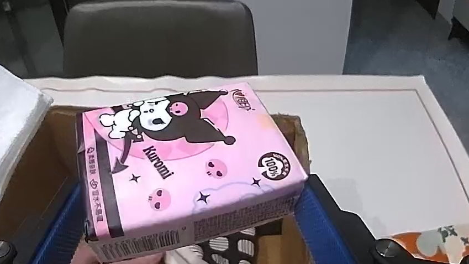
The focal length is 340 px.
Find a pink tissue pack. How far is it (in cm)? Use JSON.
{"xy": [178, 170], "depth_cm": 10.7}
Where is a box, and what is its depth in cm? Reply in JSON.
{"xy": [25, 197], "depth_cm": 26.1}
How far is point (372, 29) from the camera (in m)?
2.081
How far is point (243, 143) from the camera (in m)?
0.116
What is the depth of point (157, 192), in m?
0.102
